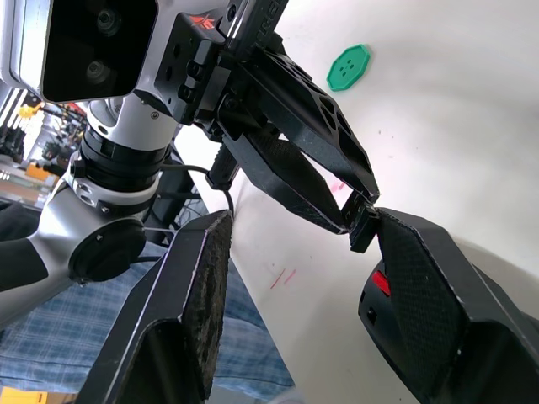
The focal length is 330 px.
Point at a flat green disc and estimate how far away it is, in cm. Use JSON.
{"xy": [347, 66], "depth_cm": 31.3}
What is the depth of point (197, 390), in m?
0.066
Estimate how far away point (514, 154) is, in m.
0.176
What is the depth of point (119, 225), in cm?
25.6
